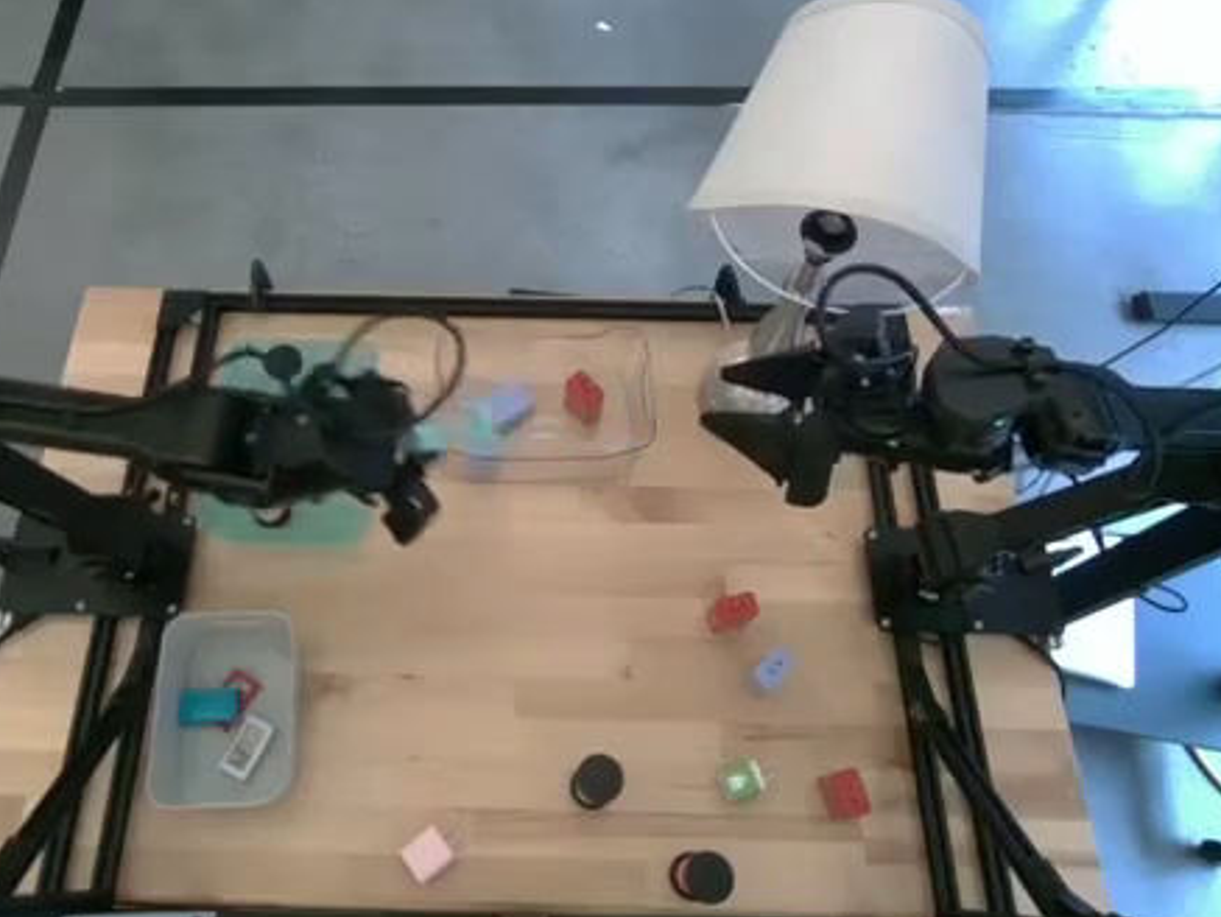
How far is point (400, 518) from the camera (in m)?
0.78
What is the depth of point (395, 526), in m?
0.78
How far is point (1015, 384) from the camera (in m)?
0.56
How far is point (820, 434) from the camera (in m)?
0.60
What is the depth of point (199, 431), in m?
0.65
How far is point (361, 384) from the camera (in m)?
0.75
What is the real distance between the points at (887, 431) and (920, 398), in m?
0.03
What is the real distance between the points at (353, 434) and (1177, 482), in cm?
70.3
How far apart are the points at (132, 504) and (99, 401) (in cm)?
27.9
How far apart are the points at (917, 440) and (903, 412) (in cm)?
2.3
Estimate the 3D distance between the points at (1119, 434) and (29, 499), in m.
0.88
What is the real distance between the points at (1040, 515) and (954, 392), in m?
0.39
